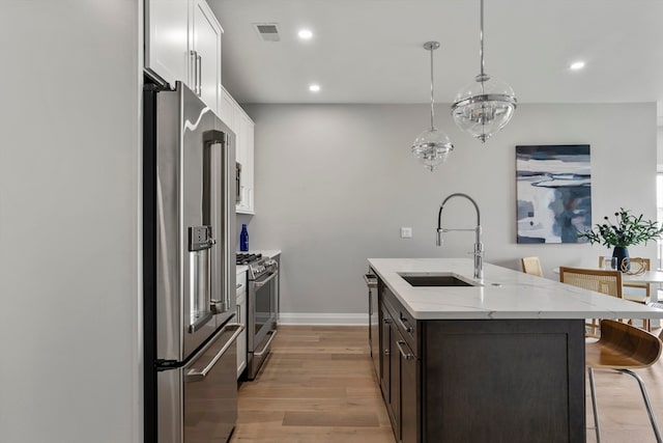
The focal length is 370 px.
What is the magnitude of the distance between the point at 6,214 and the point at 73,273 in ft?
0.83

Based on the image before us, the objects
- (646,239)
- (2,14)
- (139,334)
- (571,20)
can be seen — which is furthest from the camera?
(646,239)

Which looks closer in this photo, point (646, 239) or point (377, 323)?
point (377, 323)

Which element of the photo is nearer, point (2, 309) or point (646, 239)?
point (2, 309)

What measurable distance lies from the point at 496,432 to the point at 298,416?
1.35 meters

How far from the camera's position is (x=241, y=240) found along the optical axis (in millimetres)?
4047

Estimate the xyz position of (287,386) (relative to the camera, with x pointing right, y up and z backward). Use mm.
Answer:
(-328, -1229, -2783)

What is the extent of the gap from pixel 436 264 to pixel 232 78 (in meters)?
2.64

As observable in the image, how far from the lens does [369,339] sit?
11.8 feet

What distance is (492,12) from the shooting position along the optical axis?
2.54 m

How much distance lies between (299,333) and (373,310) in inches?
56.4

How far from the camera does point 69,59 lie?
1043 mm

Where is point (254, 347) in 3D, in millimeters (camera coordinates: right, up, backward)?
(-593, -963, -2865)

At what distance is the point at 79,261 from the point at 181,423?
2.51 ft

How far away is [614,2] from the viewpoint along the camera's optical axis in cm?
246

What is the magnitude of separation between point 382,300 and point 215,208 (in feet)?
4.20

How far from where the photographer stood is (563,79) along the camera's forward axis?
148 inches

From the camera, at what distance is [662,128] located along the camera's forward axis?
18.2 ft

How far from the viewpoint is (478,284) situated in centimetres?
207

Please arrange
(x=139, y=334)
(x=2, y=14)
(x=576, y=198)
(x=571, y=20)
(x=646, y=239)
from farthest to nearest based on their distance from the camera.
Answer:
(x=576, y=198) → (x=646, y=239) → (x=571, y=20) → (x=139, y=334) → (x=2, y=14)

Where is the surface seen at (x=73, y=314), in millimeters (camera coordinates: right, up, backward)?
(-738, -266, -1065)

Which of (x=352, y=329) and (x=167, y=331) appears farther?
(x=352, y=329)

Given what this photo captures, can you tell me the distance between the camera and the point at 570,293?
1753 mm
